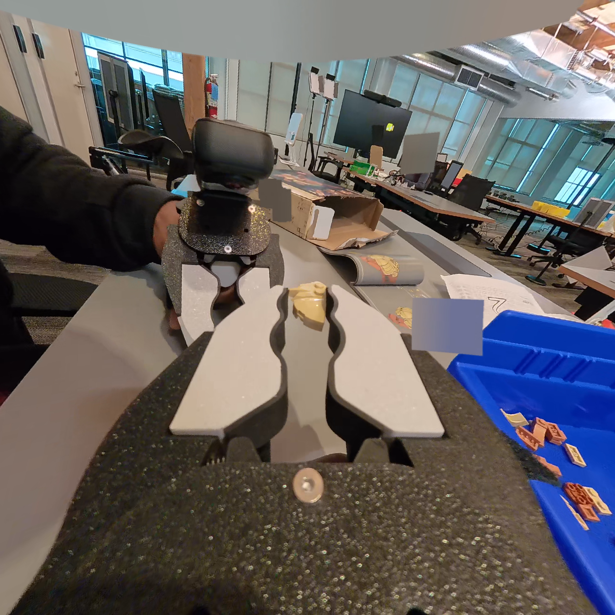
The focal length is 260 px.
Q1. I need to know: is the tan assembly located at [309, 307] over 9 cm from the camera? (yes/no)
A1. yes

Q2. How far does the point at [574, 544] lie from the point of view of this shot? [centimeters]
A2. Maybe 11.6 cm.

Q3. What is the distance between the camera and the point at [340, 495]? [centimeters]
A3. Somewhere near 4.8 cm.

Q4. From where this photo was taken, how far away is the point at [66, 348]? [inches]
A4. 8.0 in from the camera.

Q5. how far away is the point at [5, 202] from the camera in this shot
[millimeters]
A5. Depth: 266 mm.

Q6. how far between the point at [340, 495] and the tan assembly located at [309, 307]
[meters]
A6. Estimated: 0.084 m.

